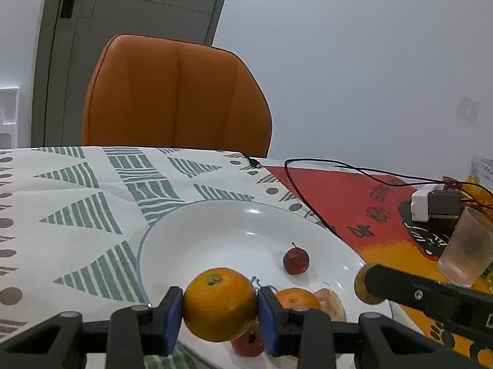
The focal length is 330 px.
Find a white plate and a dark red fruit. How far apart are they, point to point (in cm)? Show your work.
White plate: pixel (248, 237), depth ≈ 31.0 cm
Dark red fruit: pixel (296, 261), depth ≈ 29.2 cm
Gap in the image plane ≈ 4.8 cm
Depth gap = 31.0 - 29.2 = 1.8 cm
Distance = √(gap in the image plane² + depth gap²) = √(4.8² + 1.8²) = 5.1 cm
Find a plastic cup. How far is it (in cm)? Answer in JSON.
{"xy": [476, 241], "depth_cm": 34.4}
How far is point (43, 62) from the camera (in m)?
1.22
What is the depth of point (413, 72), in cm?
70.5
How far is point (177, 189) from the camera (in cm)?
38.0
